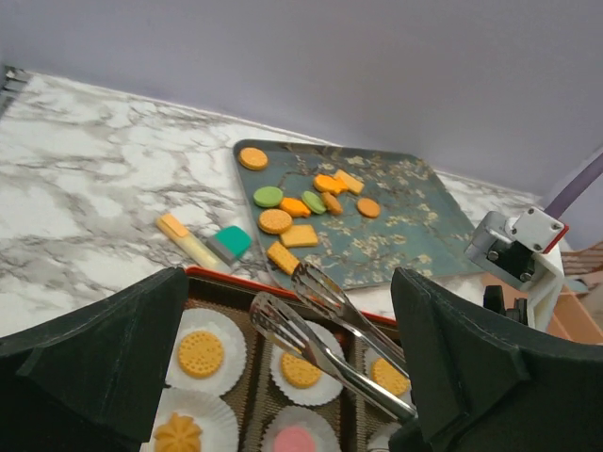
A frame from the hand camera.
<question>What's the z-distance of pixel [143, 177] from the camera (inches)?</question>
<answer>It's about 20.8 inches away.</answer>
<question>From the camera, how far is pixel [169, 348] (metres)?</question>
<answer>0.129 metres, roughly.</answer>
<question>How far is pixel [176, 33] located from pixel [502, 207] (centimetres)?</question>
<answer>Somewhere around 76.3 centimetres.</answer>
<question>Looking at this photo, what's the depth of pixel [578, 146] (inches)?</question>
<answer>33.5 inches from the camera.</answer>
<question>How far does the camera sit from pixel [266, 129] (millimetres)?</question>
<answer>715 millimetres.</answer>
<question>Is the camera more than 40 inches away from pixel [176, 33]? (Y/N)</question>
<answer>N</answer>
